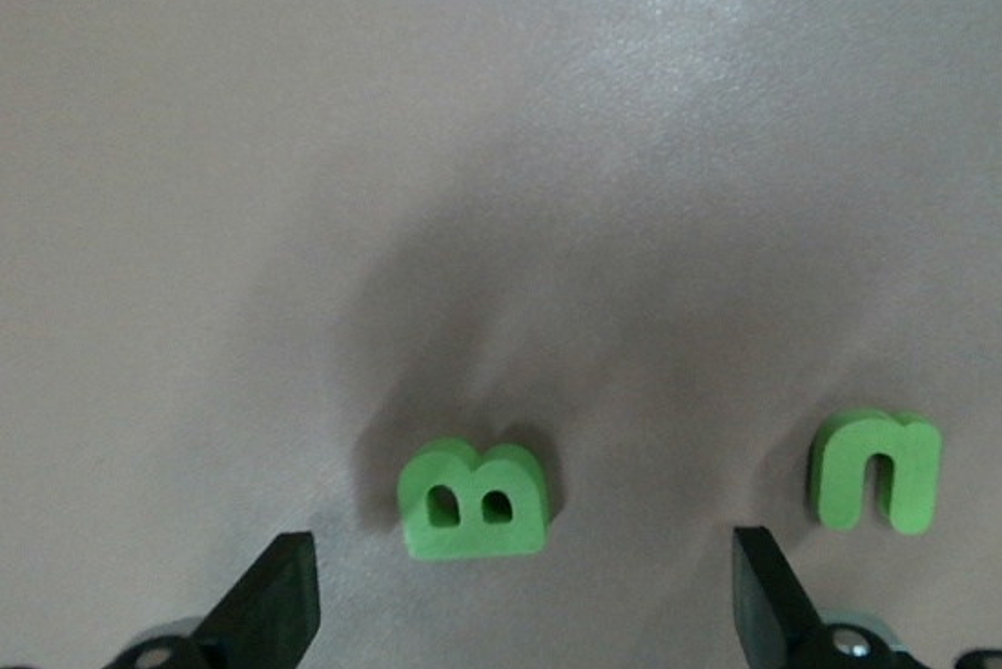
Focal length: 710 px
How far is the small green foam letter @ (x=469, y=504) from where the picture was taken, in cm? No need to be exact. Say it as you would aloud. fifteen centimetres
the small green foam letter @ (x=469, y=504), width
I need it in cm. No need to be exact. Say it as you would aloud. three centimetres
